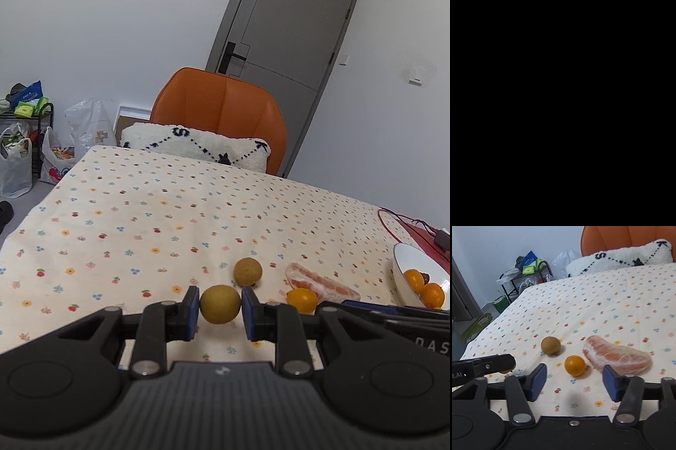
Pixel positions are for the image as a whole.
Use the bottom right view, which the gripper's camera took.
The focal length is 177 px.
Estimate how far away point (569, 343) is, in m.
0.257
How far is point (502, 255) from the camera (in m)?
2.046
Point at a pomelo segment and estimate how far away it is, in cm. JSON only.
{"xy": [617, 356], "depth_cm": 18.3}
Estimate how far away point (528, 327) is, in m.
0.331
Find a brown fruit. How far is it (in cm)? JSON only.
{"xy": [550, 345], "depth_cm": 23.9}
